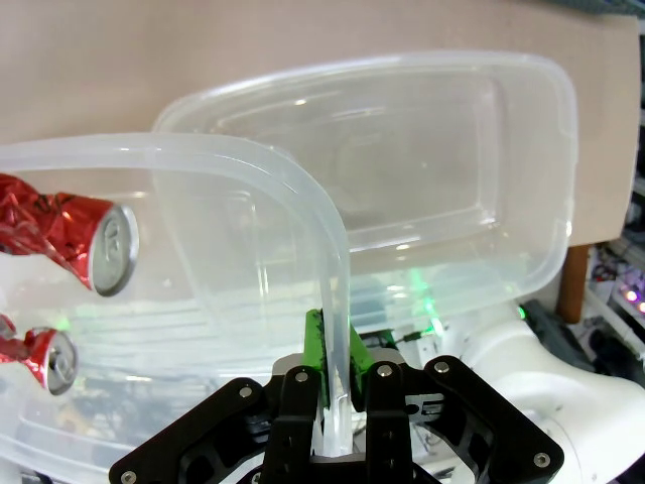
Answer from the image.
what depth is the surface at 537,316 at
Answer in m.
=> Roughly 1.477 m.
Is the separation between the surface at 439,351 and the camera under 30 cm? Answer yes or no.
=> No.
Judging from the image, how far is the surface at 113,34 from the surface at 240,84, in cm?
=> Roughly 14.0 cm.
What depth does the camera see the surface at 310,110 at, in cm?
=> Roughly 31.4 cm.
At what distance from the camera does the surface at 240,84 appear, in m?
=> Roughly 0.298 m.
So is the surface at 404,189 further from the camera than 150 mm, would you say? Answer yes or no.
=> Yes.
